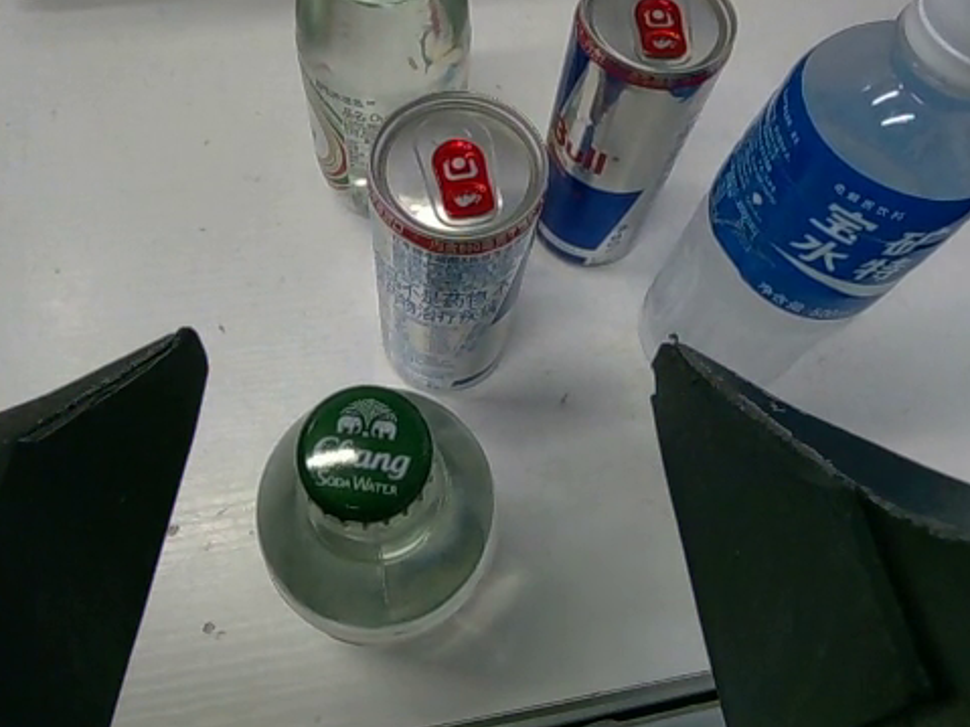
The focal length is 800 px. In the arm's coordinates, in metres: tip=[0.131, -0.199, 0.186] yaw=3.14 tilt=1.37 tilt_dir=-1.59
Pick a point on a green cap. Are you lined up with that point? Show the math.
Green cap: at (363, 442)
Spot straight below the gripper: (400, 527)
Gap right in the image ~ -0.011 m
Gap up in the image ~ -0.013 m (as if seen from straight overhead; perspective puts the point's pixel above the landing spot)
Image right, in the arm's axes = (cos(yaw), sin(yaw)) = (cos(3.14), sin(3.14)) = (-1.000, 0.002)
Image up, in the arm's axes = (-sin(yaw), cos(yaw)) = (-0.002, -1.000)
Move = gap right * image right + gap up * image up = -0.011 * (-1.000, 0.002) + (-0.013) * (-0.002, -1.000) = (0.011, 0.013) m
Target = tip + move = (0.131, -0.199) + (0.011, 0.013) = (0.142, -0.186) m
Distance to move = sqrt(0.011**2 + 0.013**2) = 0.017 m
Lined up (within 0.02 m)? 0.017 < 0.02, so yes
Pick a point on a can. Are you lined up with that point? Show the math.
Can: at (651, 41)
Spot straight below the gripper: (400, 527)
Gap right in the image ~ 0.071 m
Gap up in the image ~ 0.129 m
Image right, in the arm's axes = (cos(yaw), sin(yaw)) = (cos(3.14), sin(3.14)) = (-1.000, 0.002)
Image up, in the arm's axes = (-sin(yaw), cos(yaw)) = (-0.002, -1.000)
Move = gap right * image right + gap up * image up = 0.071 * (-1.000, 0.002) + 0.129 * (-0.002, -1.000) = (-0.071, -0.129) m
Target = tip + move = (0.131, -0.199) + (-0.071, -0.129) = (0.060, -0.328) m
Distance to move = sqrt((-0.071)**2 + (-0.129)**2) = 0.147 m
Lined up (within 0.02 m)? 0.147 >= 0.02, so no
